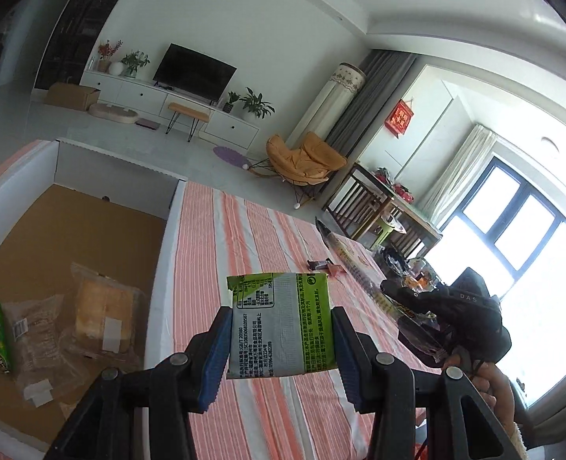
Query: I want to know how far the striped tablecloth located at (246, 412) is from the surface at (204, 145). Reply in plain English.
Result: The 3D distance between the striped tablecloth located at (246, 412) and the surface at (204, 145) comes to 8.9 feet.
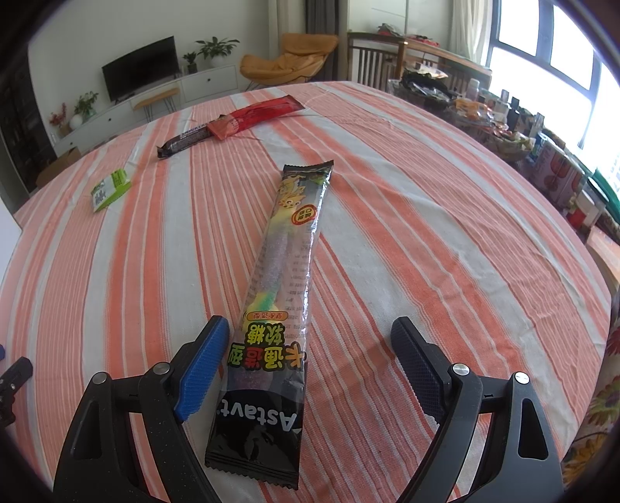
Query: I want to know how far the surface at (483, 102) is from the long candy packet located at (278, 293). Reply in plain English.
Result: The 3D distance between the surface at (483, 102) and the long candy packet located at (278, 293) comes to 2.9 feet.
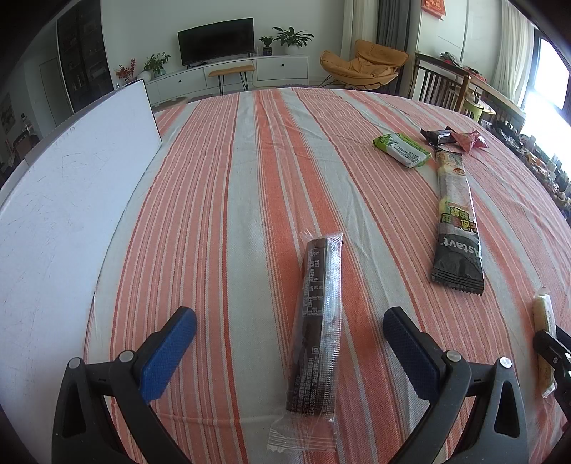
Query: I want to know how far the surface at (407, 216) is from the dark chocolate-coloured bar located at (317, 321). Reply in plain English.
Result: The 3D distance between the surface at (407, 216) and the dark chocolate-coloured bar located at (317, 321) comes to 0.4 feet.
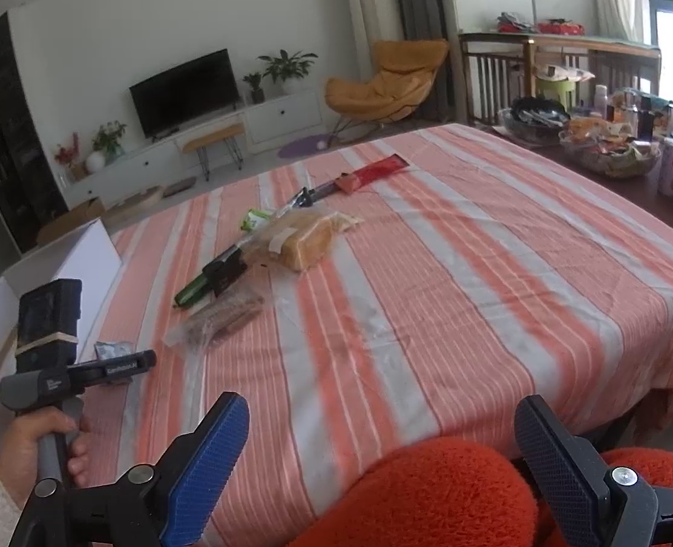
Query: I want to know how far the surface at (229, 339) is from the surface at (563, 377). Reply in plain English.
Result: The 3D distance between the surface at (229, 339) and the surface at (563, 377) comes to 1.1 feet.
